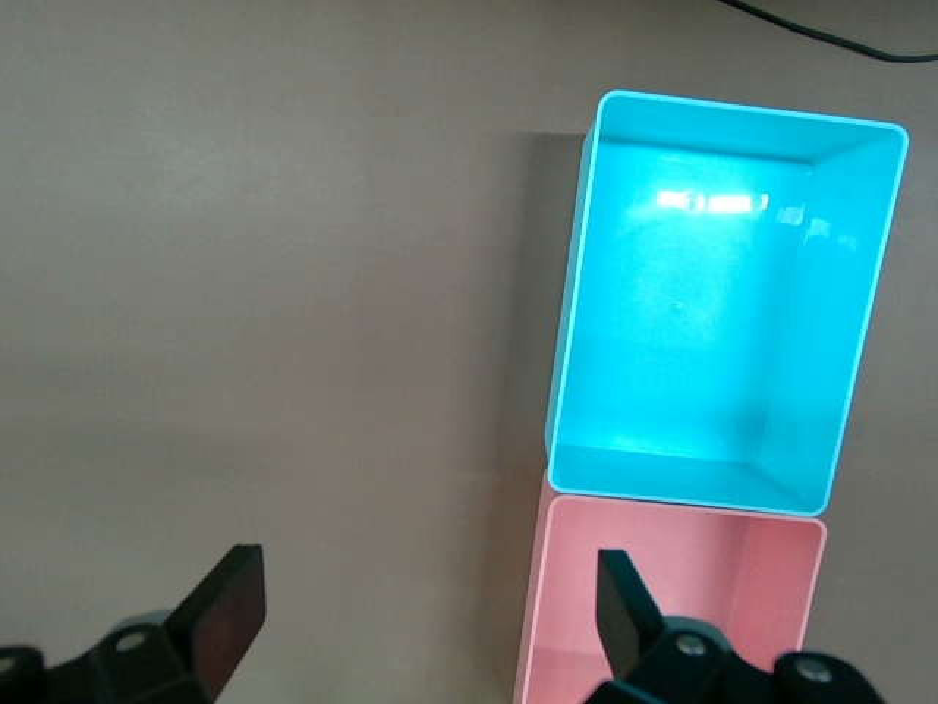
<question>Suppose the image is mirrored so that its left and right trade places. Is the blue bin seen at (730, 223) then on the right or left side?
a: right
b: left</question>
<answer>b: left</answer>
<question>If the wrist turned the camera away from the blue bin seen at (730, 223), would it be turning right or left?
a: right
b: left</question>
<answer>b: left</answer>
